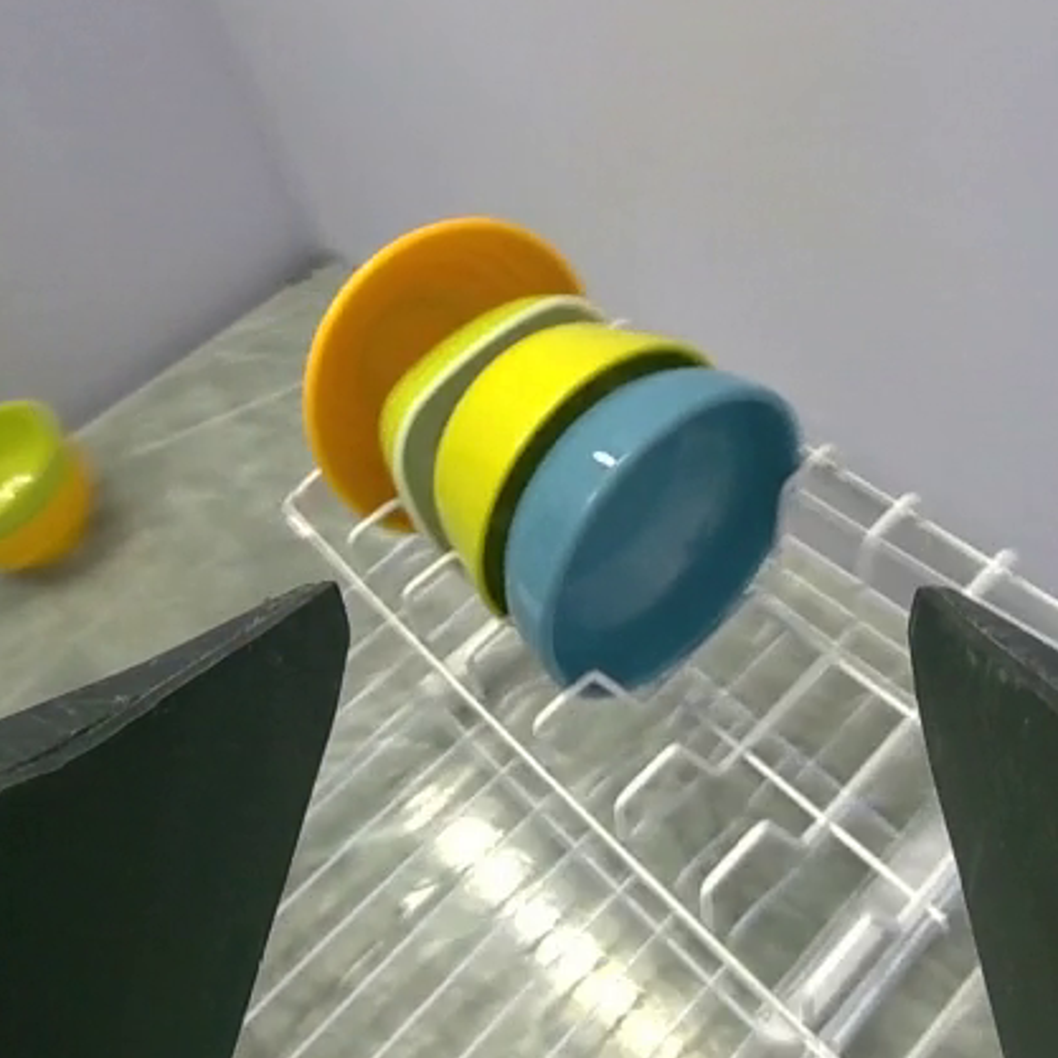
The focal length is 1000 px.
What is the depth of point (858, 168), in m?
0.39
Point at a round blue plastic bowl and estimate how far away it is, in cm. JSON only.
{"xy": [645, 523], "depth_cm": 33.4}
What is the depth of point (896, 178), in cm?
37.9
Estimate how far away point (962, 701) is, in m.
0.12
